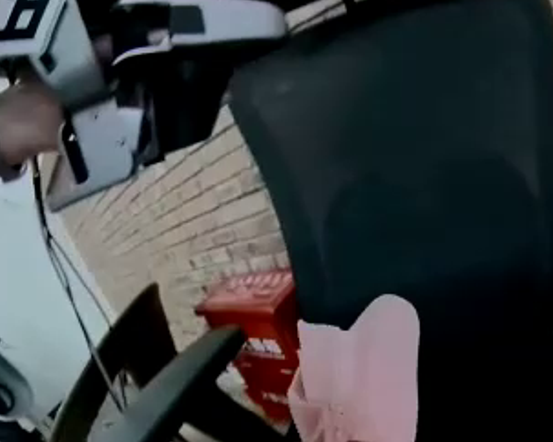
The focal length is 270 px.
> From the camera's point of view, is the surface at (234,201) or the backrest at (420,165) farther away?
The surface at (234,201)
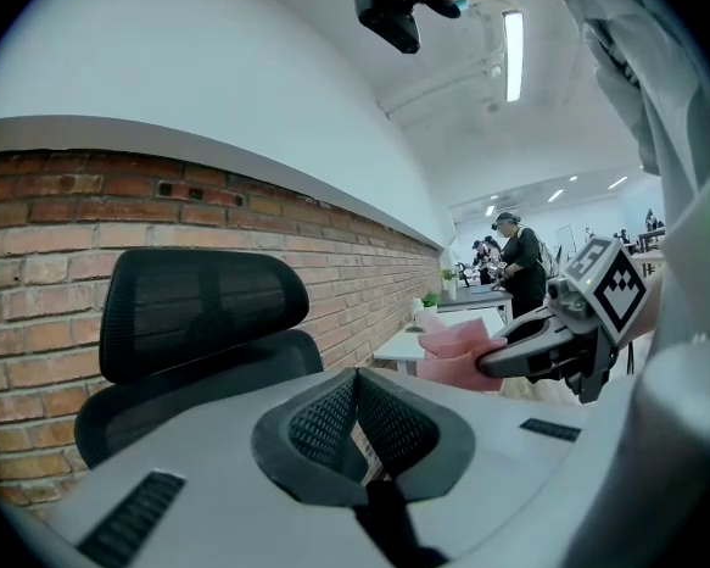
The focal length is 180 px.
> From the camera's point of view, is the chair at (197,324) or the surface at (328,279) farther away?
The surface at (328,279)
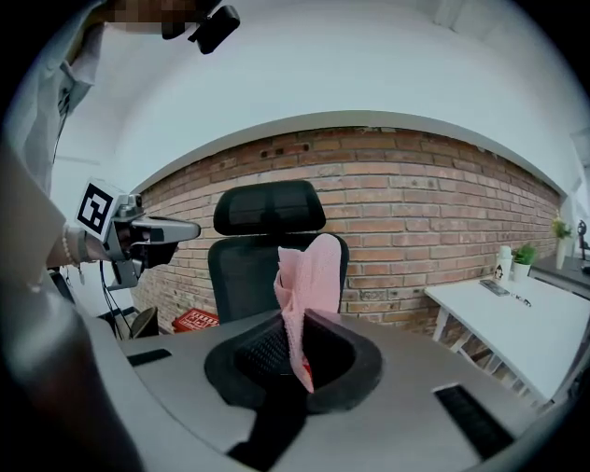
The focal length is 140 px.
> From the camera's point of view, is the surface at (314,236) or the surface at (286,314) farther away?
The surface at (314,236)
